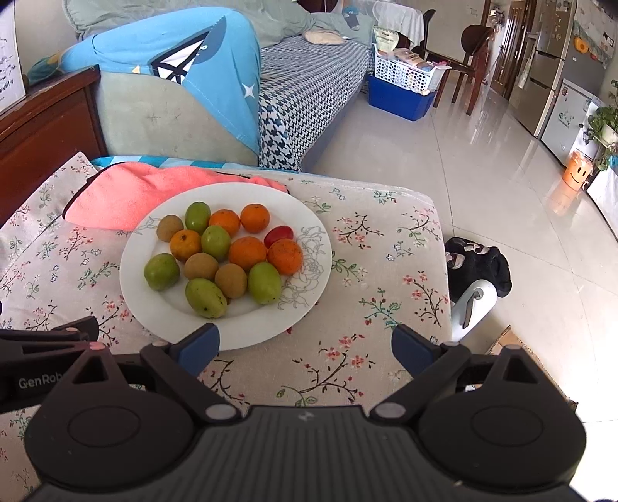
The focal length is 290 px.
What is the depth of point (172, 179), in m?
0.325
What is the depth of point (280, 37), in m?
1.098
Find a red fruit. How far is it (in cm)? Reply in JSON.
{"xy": [280, 232], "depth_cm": 27.2}
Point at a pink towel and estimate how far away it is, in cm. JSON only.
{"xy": [123, 192], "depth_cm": 30.1}
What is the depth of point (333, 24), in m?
1.303
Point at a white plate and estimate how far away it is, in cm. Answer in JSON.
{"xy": [166, 312], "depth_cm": 21.8}
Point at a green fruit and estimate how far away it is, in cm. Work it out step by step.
Location: (207, 300)
Edges: (193, 278), (218, 317)
Size in pixels = sqrt((218 - 193)^2 + (317 - 278)^2) = 46 px
True size: about 3.6 cm
Distance from the camera = focal length * true size / size in pixels = 290 * 3.6 / 46 = 22.7 cm
